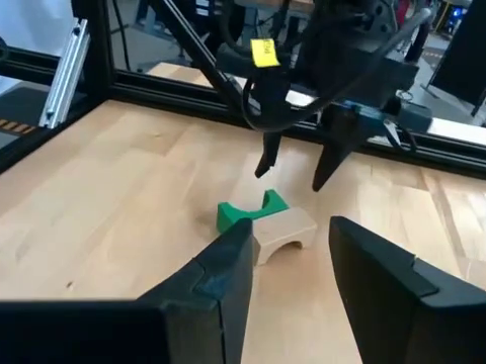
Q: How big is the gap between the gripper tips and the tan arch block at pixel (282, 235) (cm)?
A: 17.1
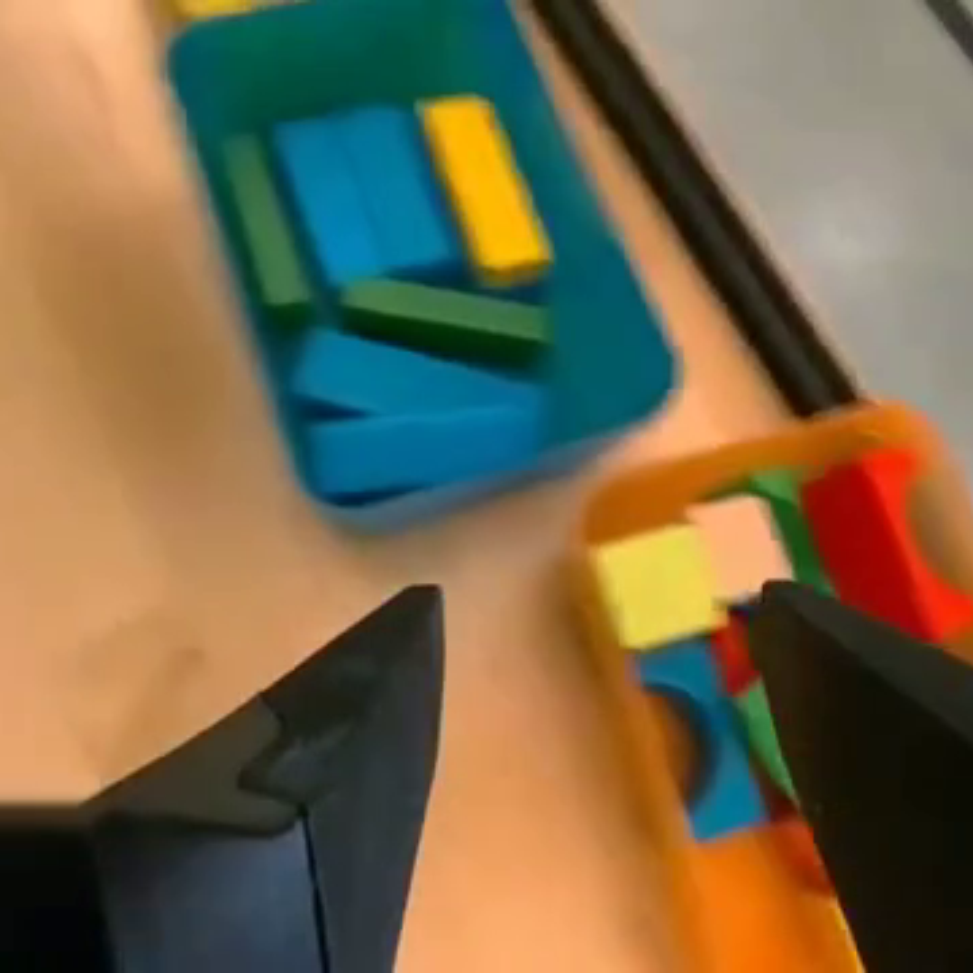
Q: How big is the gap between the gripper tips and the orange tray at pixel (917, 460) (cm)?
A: 21.7
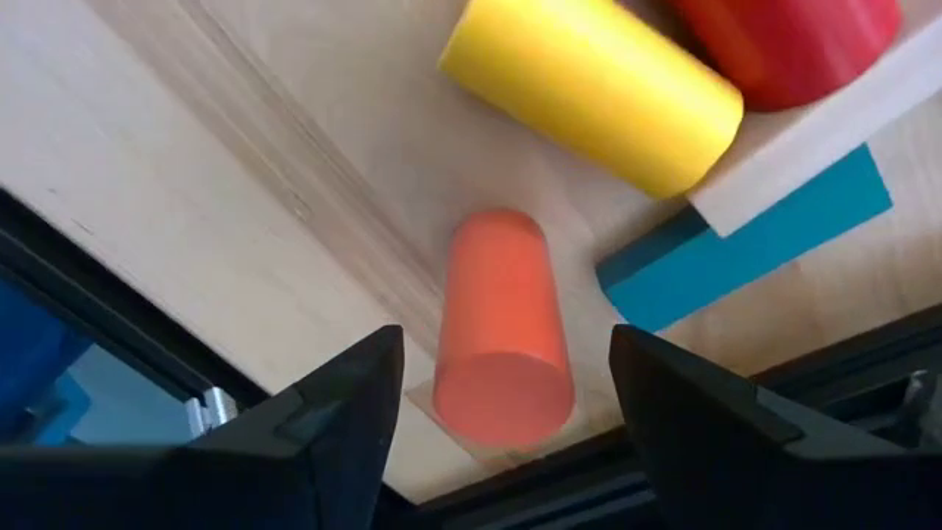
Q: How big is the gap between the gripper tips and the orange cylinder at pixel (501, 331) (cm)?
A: 1.6
